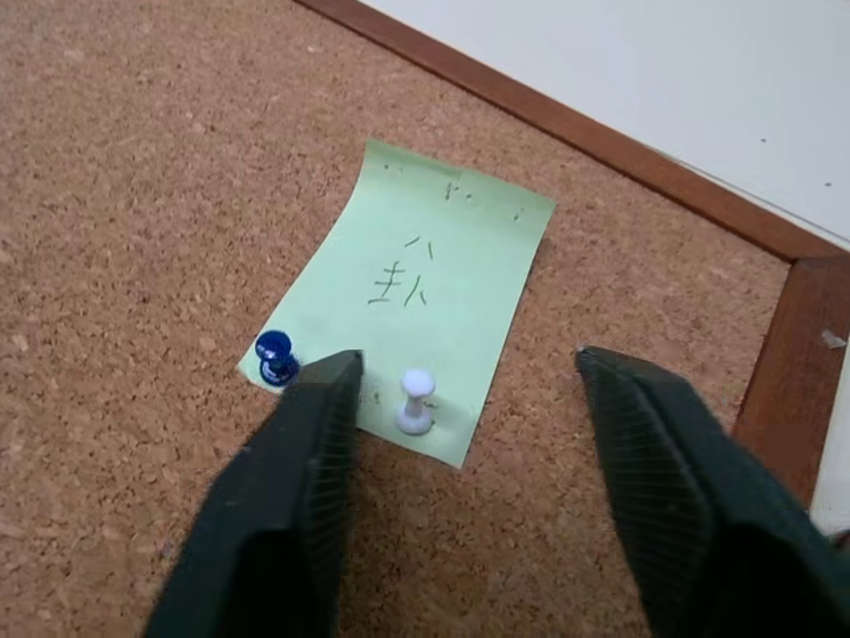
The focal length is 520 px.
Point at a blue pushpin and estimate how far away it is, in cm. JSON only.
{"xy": [279, 366], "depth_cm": 10.4}
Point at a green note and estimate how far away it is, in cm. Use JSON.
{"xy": [415, 279], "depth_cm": 12.9}
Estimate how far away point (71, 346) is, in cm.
10.6
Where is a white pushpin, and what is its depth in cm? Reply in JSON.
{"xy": [417, 382], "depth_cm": 9.9}
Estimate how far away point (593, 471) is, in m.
0.106
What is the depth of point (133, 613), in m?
0.081
